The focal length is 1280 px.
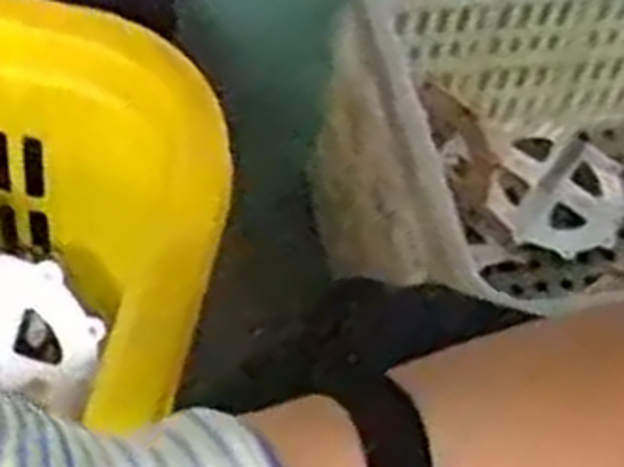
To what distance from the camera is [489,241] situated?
3.219 feet

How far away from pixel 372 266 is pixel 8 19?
1.167 feet

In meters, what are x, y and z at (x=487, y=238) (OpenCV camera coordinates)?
(0.132, 0.004, 0.982)

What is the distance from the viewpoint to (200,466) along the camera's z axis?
14.43 inches

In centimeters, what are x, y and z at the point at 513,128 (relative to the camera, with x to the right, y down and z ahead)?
(15.9, -8.3, 103.0)

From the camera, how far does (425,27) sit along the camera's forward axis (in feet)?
3.051

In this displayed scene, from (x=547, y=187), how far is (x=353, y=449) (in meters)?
0.651

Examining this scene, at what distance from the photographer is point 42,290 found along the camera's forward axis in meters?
0.700

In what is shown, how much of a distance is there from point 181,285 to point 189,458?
204 mm

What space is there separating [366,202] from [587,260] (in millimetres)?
218

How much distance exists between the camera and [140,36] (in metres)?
0.610

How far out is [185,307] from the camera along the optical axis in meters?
0.564

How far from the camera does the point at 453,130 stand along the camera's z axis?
95.9 centimetres

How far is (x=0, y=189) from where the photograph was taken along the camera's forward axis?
69.8 centimetres

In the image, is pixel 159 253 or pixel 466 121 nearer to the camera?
pixel 159 253

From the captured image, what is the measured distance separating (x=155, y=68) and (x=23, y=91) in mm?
70

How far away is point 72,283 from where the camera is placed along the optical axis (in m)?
0.725

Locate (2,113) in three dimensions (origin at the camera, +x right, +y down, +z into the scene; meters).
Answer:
(-0.159, -0.061, 0.647)

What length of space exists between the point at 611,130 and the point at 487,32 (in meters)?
0.178
